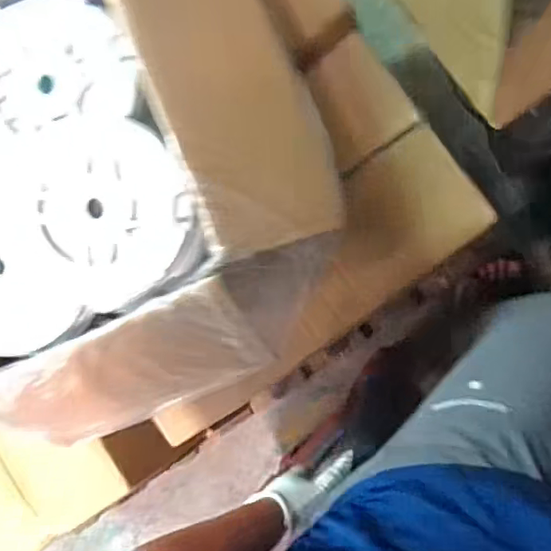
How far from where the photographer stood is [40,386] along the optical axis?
461 millimetres

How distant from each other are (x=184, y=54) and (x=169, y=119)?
0.181 feet

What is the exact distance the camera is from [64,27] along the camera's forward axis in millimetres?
469

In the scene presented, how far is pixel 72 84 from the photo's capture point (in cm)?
46.0

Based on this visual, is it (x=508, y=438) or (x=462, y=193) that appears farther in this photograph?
(x=462, y=193)

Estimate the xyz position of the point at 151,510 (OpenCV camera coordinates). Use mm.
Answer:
(-272, 518, 1267)

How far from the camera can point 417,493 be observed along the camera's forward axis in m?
0.431

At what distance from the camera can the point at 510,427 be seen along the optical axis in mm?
456

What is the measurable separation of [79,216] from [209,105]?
0.130 meters

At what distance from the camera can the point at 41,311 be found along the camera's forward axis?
0.469 meters

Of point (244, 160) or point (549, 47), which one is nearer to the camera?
point (244, 160)

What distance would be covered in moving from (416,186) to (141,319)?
0.316 meters

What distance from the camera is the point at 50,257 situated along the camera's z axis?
0.457 metres

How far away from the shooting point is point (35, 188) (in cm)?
45.4

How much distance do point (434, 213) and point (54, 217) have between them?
35.8cm

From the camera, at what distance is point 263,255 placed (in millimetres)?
442

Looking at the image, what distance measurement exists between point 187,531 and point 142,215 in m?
0.272

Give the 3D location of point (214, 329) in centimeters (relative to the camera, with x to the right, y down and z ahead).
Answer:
(-4.7, 4.3, 45.1)

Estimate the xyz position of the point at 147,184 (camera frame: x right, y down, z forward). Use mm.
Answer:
(-96, -67, 443)

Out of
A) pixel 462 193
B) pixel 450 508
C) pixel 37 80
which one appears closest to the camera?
pixel 450 508

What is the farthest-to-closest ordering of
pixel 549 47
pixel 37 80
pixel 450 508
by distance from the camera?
pixel 549 47
pixel 37 80
pixel 450 508

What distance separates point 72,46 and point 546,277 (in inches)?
32.93

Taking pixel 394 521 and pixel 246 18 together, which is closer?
pixel 394 521
